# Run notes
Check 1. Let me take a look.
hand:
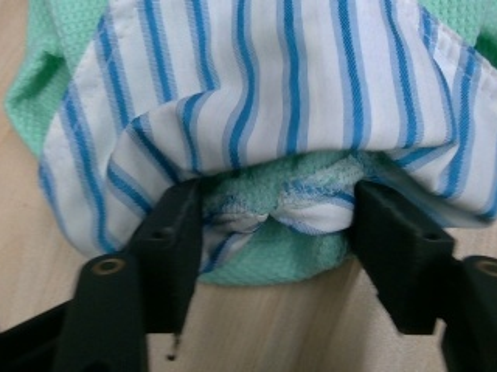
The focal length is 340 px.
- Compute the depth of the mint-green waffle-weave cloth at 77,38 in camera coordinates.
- approximately 9.2 cm
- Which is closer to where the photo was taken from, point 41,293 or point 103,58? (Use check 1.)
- point 103,58
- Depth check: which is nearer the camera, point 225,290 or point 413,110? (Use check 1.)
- point 413,110
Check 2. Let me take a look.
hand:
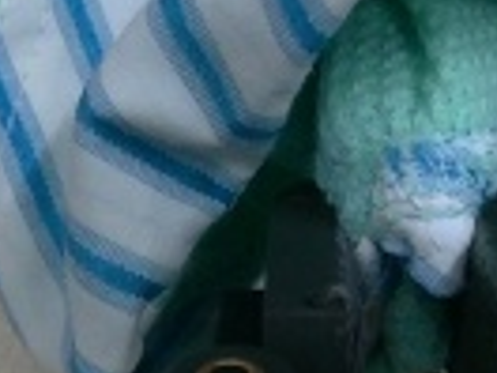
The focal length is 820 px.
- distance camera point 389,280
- approximately 9.6 cm
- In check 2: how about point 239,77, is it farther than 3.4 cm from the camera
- yep
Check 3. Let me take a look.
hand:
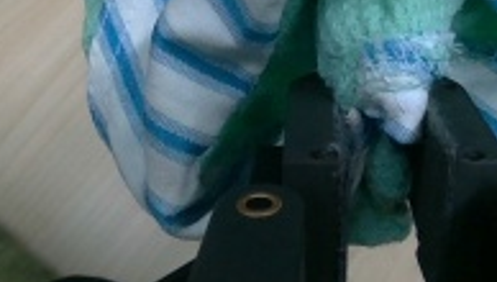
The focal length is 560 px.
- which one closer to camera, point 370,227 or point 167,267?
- point 370,227
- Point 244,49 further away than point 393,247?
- nope
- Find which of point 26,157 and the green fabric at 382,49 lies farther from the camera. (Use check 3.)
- point 26,157
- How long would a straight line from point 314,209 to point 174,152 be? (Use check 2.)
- approximately 1.9 cm
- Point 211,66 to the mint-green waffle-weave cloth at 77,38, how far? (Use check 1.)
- approximately 4.1 cm
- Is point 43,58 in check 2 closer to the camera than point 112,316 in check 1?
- nope
